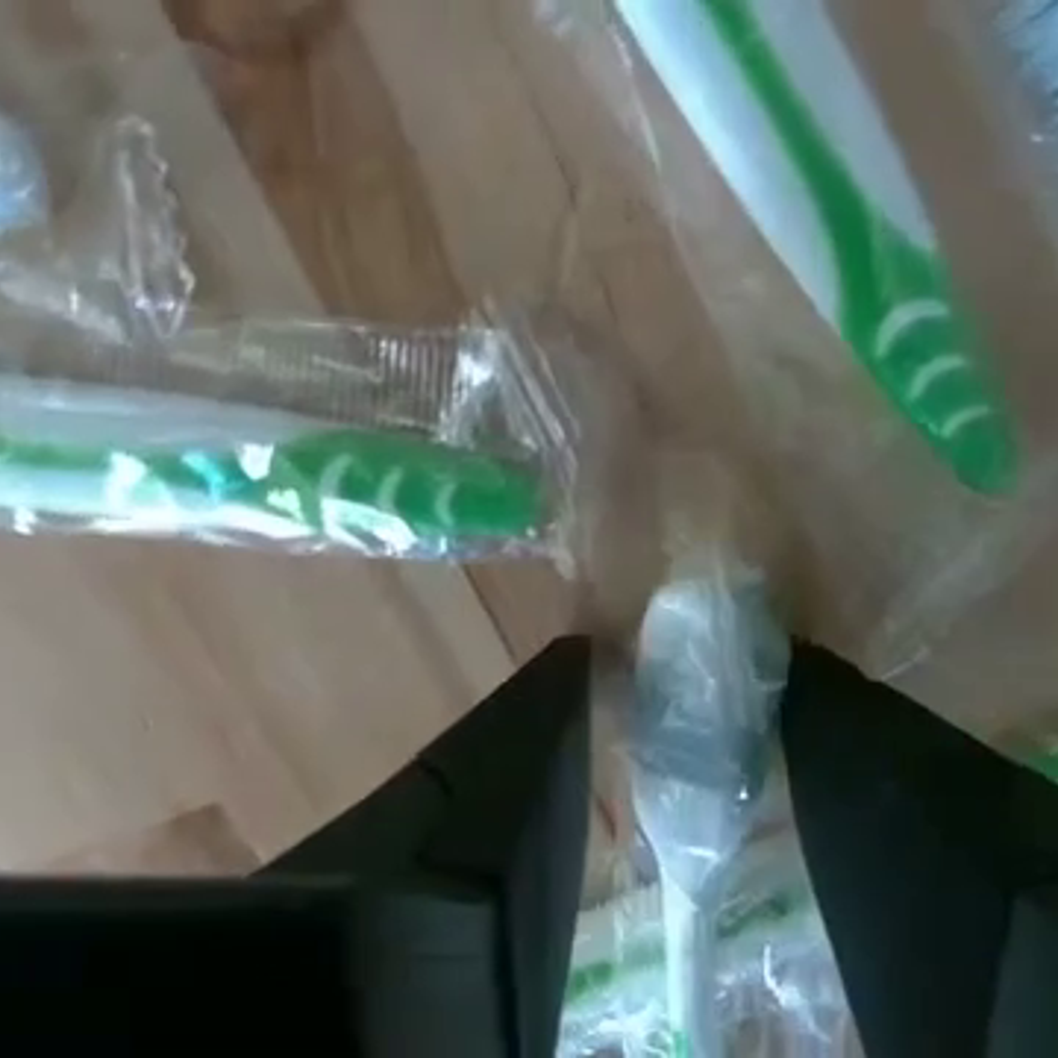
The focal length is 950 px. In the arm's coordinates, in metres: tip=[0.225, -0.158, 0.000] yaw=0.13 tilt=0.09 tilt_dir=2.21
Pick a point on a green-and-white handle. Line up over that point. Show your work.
Green-and-white handle: at (765, 915)
Going straight down, the gripper lands at: (692, 703)
Offset right in the picture ≈ 0.008 m
Offset up in the picture ≈ -0.021 m
Picture right, in the arm's axes = (cos(yaw), sin(yaw)) = (cos(0.13), sin(0.13)) = (0.992, 0.130)
Picture up, in the arm's axes = (-sin(yaw), cos(yaw)) = (-0.130, 0.992)
Move = offset right × picture right + offset up × picture up = 0.008 × (0.992, 0.130) + (-0.021) × (-0.130, 0.992) = (0.011, -0.020) m
New position = tip + move = (0.225, -0.158) + (0.011, -0.020) = (0.236, -0.178) m
Length of the move = √(0.011² + (-0.020)²) = 0.023 m
Lined up before the move (within 0.02 m)? 0.023 ≥ 0.02, so no
